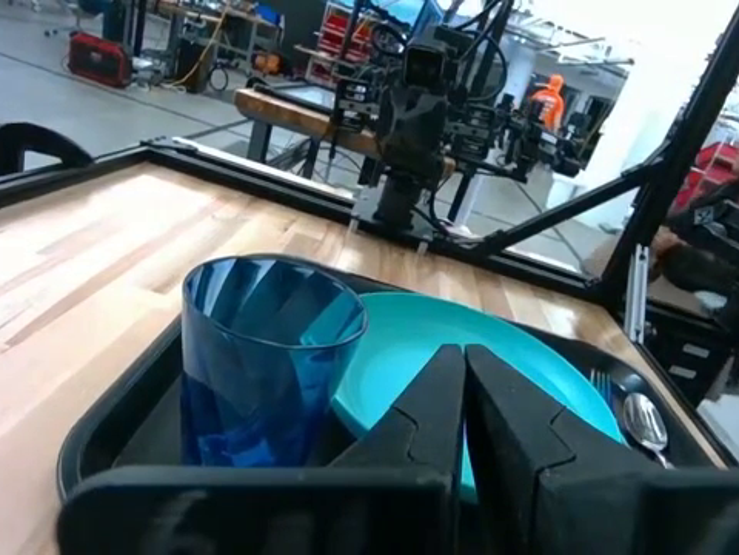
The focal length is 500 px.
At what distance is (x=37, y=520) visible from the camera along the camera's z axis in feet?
0.820

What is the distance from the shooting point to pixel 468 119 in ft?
1.860

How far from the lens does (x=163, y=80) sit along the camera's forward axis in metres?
5.534

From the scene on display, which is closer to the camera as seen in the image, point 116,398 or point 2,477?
point 2,477

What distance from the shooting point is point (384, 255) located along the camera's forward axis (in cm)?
69.6

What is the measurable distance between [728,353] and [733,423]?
7.869 ft

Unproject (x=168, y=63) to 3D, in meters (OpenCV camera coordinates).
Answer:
(-2.106, -2.257, 5.511)

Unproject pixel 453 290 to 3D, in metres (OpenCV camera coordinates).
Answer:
(0.113, 0.017, 0.656)

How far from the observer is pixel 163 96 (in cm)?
530.6

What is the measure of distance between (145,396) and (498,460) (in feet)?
0.976

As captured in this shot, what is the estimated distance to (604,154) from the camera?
4.773 meters

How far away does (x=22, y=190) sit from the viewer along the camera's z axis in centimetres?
53.5

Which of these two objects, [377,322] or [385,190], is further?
[385,190]

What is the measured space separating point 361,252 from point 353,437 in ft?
1.189

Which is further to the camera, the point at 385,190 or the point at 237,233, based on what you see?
the point at 385,190

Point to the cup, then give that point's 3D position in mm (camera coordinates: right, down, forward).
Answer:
(268, 370), at (-44, 41, 225)

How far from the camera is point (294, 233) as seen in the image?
678 millimetres

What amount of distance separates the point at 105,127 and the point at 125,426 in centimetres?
415.7
